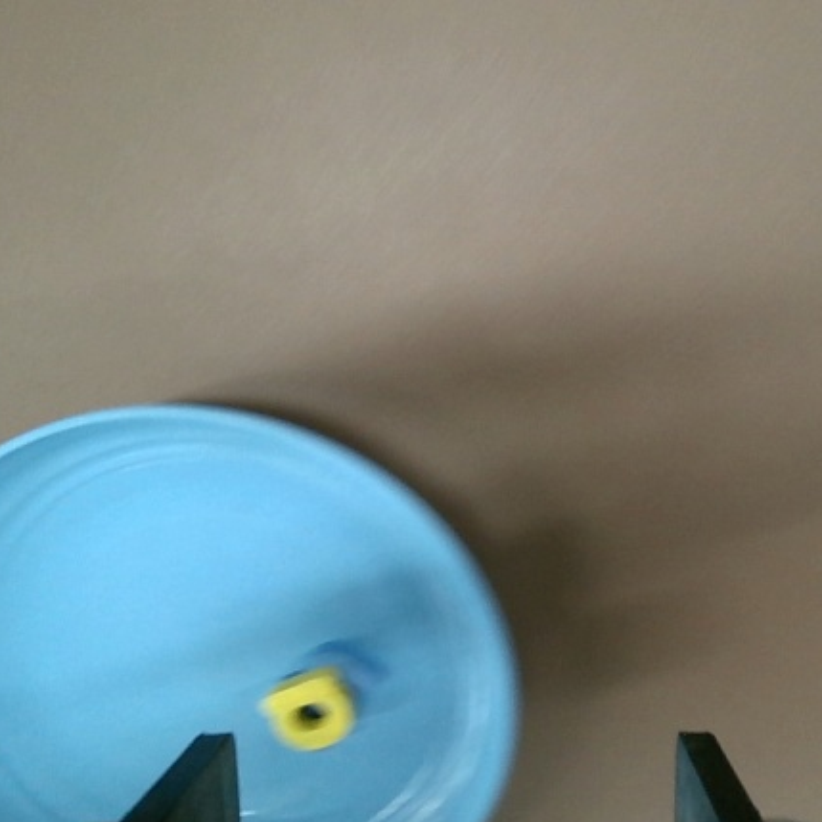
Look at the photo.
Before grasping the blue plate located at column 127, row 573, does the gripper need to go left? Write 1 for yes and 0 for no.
1

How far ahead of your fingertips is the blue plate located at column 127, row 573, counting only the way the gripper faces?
Looking down the gripper's axis, the fingertips are behind the blue plate located at column 127, row 573 by 7.6 centimetres.

